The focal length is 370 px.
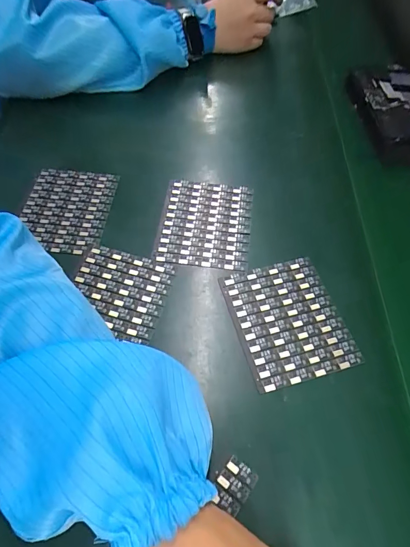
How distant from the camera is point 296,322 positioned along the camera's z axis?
294 mm

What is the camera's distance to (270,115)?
0.519 m

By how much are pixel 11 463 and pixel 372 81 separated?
20.97 inches

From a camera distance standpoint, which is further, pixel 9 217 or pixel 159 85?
pixel 159 85

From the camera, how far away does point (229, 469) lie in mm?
237

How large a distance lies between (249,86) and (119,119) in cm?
18.5

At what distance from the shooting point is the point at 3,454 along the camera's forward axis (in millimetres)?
178

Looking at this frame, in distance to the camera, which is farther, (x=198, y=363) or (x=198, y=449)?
(x=198, y=363)

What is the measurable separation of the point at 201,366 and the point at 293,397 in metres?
0.070

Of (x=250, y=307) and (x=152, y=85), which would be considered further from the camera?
(x=152, y=85)

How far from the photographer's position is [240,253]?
330 millimetres

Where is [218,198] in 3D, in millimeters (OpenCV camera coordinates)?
(13, -75, 367)

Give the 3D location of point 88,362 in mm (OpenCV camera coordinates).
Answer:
(-61, 46, 190)

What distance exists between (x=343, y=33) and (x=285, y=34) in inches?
7.14

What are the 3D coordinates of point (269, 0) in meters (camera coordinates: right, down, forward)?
(0.099, -0.417, 0.561)

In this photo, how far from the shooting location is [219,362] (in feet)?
0.913

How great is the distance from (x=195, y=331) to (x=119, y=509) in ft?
0.484

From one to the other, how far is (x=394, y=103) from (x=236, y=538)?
47.2 cm

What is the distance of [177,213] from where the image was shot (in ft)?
1.164

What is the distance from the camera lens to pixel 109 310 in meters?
0.298

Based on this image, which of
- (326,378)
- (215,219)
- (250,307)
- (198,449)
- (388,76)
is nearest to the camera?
(198,449)

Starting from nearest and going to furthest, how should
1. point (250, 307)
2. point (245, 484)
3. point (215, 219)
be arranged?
point (245, 484) < point (250, 307) < point (215, 219)

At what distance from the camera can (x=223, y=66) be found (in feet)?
1.776
